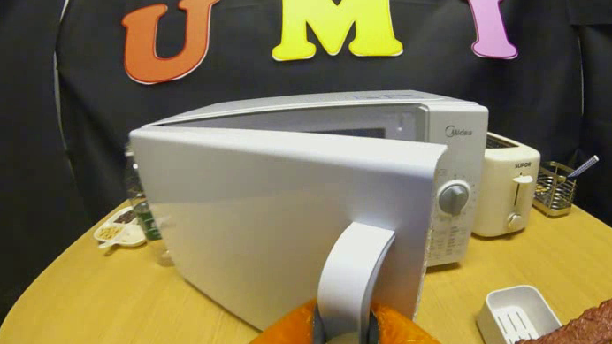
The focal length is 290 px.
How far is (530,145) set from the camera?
0.658m

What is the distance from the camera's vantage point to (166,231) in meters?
0.284

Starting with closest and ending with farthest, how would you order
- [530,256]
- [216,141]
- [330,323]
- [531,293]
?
[330,323] < [216,141] < [531,293] < [530,256]

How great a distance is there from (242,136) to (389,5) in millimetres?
715

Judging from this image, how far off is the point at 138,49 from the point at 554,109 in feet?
4.117

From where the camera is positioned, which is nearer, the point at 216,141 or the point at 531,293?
the point at 216,141

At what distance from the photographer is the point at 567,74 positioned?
1.879ft

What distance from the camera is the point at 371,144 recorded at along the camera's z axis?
0.119 meters

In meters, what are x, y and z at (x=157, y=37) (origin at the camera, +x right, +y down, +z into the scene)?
(-0.420, -0.409, 0.610)

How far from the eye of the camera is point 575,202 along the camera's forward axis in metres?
0.591

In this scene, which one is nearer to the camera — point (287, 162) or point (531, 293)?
point (287, 162)

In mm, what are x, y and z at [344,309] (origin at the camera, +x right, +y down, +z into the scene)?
(13, 60, 97)

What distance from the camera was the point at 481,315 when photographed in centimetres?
21.5

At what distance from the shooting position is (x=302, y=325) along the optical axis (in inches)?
4.06

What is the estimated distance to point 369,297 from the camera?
9.6 cm

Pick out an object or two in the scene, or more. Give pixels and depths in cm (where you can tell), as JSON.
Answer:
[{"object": "door", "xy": [281, 220], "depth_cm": 14.4}, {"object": "brown food", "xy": [573, 335]}]

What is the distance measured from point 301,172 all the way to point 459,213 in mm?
245

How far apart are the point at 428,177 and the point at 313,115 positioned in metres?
0.189
